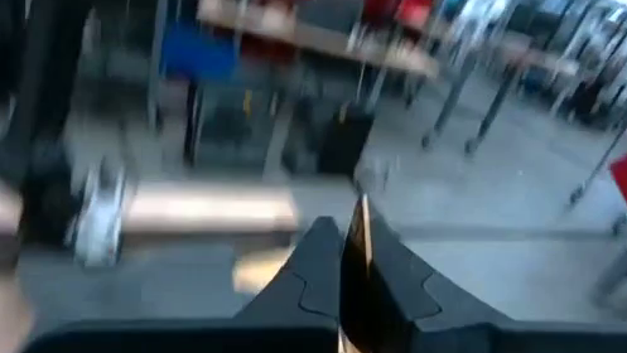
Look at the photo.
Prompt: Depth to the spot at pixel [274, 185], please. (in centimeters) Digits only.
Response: 245.3

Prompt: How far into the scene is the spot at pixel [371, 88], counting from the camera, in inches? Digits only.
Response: 131.0

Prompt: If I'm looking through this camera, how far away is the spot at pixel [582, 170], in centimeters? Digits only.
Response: 433.9

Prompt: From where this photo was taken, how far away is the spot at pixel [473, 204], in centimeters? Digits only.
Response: 294.9

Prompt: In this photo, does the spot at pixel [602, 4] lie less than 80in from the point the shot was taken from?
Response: nope

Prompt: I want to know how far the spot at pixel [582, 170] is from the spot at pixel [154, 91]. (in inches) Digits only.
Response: 169.2

